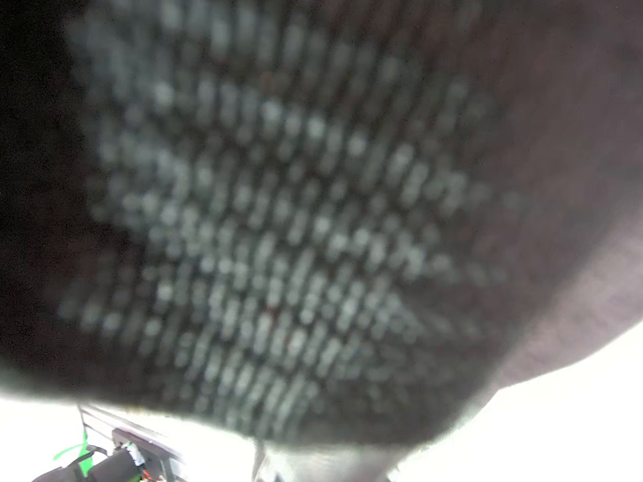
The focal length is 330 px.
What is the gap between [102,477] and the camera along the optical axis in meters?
0.435

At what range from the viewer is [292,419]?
7.5 centimetres

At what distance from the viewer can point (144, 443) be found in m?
0.474

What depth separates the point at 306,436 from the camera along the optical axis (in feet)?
0.252
